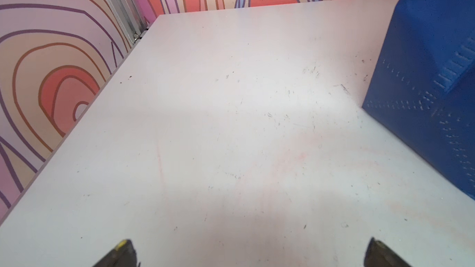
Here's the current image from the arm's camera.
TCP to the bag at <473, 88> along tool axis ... 66 mm
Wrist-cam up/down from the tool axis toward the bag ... Up
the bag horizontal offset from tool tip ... Right 131 mm
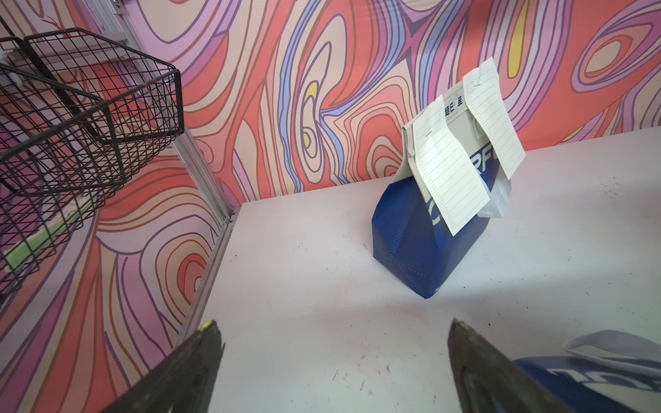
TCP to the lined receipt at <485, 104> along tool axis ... 268 mm
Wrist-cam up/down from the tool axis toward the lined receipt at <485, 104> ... Up
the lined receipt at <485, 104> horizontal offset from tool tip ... Right 205 mm
